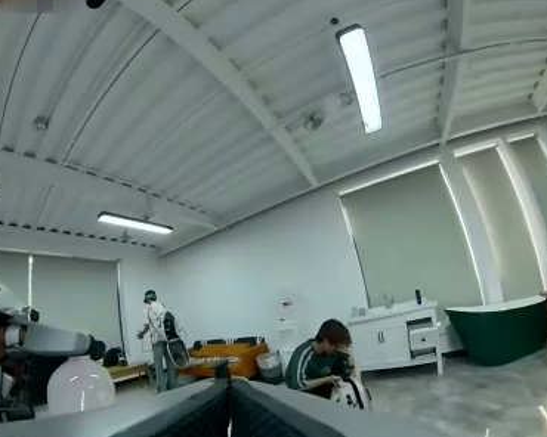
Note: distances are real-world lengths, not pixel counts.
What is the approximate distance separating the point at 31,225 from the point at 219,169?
3.255 meters

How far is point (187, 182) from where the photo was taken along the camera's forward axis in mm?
2947

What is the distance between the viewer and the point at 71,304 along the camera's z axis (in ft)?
9.180

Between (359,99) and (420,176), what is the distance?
190.8 cm

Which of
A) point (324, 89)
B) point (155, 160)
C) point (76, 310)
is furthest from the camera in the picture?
point (76, 310)

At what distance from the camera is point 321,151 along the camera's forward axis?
307.6cm

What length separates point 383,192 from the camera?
332.6 centimetres

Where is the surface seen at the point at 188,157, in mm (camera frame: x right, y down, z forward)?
(-966, -751, 2524)

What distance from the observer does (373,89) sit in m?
1.794

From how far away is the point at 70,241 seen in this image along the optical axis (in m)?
3.068

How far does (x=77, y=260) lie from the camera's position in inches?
126.19

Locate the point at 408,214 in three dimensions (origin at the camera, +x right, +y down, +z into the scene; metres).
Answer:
(1.927, -0.114, 3.101)

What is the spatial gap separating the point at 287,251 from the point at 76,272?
396.7cm

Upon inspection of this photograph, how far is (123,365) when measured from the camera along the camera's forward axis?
2.607 m

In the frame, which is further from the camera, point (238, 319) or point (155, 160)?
point (238, 319)

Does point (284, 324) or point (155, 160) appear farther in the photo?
point (284, 324)

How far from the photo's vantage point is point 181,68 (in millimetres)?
1578

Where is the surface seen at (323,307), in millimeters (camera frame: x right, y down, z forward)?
(774, 1297, 3162)

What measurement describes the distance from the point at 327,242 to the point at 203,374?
2874 millimetres

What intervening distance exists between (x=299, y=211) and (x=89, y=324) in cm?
437.8

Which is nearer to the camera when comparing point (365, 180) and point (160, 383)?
point (160, 383)

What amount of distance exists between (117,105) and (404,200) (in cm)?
360.6

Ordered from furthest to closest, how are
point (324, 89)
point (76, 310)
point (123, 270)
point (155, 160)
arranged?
point (123, 270) → point (76, 310) → point (155, 160) → point (324, 89)
